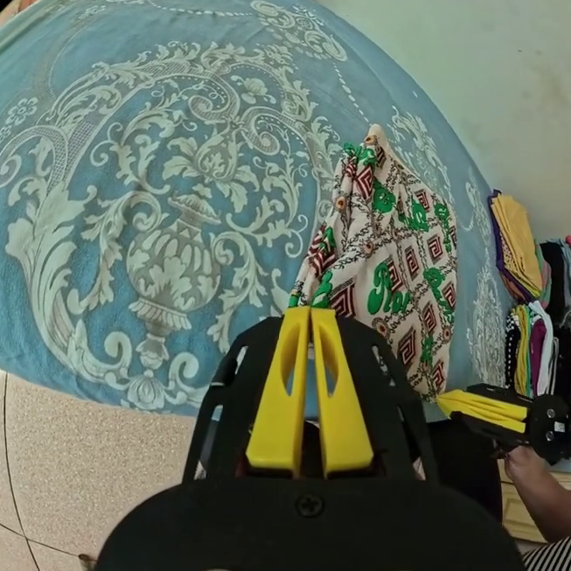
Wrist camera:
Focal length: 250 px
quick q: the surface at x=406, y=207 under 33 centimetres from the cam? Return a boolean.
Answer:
false
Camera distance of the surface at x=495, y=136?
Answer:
87.2 centimetres
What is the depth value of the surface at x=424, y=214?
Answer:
48.3 centimetres
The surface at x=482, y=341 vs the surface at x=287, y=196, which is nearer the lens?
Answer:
the surface at x=287, y=196
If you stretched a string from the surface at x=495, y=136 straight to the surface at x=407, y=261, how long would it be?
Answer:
125.1 centimetres
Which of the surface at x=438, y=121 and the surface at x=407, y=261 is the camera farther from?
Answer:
the surface at x=438, y=121
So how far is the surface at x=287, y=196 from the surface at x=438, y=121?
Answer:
102.6 centimetres
